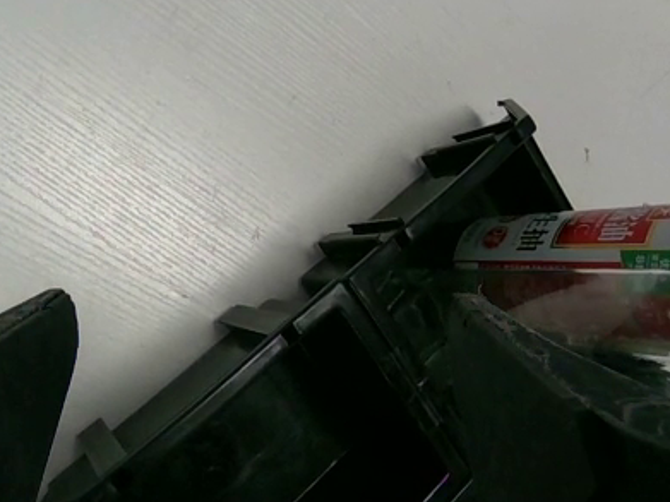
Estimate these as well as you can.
How far is the point at (x=233, y=93) from me, looking through this camera? Tell me briefly. -> The camera sees the point at (x=233, y=93) at a depth of 36.2cm.
Let me know the depth of the point at (x=502, y=36). Tell me briefly. -> In camera coordinates, the point at (x=502, y=36) has a depth of 45.5cm.
How far are the point at (x=439, y=437) and the point at (x=502, y=36) from each other? Tell me briefly. -> The Euclidean distance from the point at (x=439, y=437) to the point at (x=502, y=36) measures 27.3cm.
